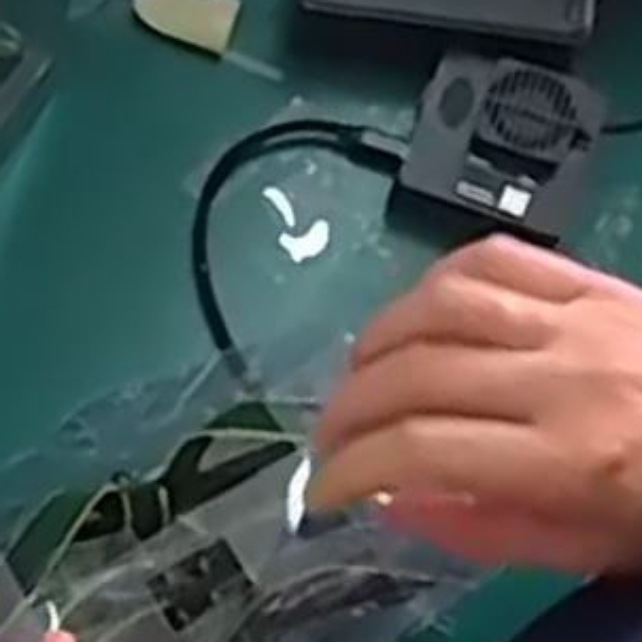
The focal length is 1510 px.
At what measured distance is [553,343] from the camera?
0.43 metres

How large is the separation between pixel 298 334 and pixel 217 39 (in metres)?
0.15

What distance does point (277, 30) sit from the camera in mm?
719

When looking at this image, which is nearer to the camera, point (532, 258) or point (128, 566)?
point (532, 258)

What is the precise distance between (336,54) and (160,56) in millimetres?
83

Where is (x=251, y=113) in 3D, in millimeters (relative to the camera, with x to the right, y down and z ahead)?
(-33, -98, 719)

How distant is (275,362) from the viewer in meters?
0.67

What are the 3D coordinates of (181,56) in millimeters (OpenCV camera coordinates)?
(-66, -124, 715)

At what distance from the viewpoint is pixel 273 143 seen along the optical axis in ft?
2.30

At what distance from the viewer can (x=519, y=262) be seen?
44.6 centimetres

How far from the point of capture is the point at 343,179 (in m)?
0.71

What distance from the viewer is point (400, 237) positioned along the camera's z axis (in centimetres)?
70.8

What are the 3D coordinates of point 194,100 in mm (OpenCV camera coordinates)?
(-60, -104, 719)

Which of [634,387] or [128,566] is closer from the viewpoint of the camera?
[634,387]

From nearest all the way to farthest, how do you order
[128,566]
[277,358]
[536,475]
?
1. [536,475]
2. [128,566]
3. [277,358]

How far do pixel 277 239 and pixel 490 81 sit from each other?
11.6 centimetres

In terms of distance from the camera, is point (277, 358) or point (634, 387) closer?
point (634, 387)

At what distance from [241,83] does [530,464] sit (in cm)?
35.0

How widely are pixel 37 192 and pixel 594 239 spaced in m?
0.26

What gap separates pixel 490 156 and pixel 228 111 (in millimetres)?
128

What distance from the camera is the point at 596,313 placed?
44.0 centimetres

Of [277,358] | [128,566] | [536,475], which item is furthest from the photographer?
[277,358]

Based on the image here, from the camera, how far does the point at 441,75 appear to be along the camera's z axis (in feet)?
2.26
